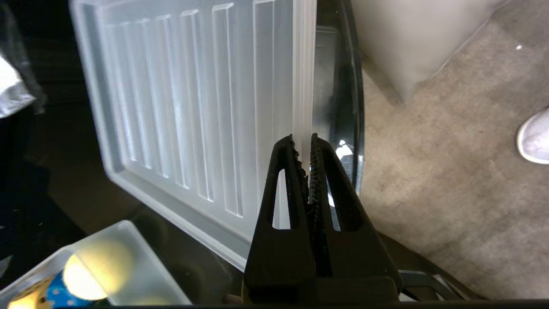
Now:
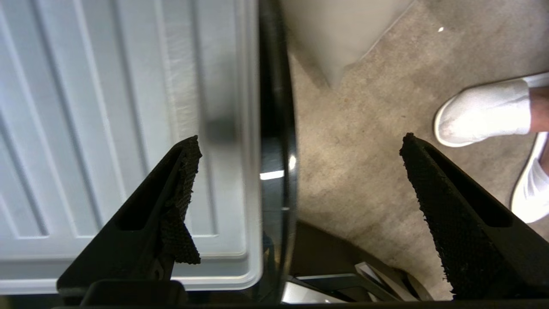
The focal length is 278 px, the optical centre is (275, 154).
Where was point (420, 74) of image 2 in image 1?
[497, 90]
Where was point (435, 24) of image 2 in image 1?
[512, 43]
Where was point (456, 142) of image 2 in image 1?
[545, 158]
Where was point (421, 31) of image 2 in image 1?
[496, 50]
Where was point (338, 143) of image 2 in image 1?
[412, 156]
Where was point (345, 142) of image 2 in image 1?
[419, 155]
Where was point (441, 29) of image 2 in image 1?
[519, 47]
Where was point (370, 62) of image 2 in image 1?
[443, 81]
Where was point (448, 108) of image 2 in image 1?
[533, 123]
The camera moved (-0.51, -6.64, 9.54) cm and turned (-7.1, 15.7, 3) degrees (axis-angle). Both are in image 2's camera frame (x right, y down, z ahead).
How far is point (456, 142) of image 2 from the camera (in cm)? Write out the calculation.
In image 1: (545, 158)
Lens distortion: too large to triangulate
Estimated depth ≈ 56.3 cm
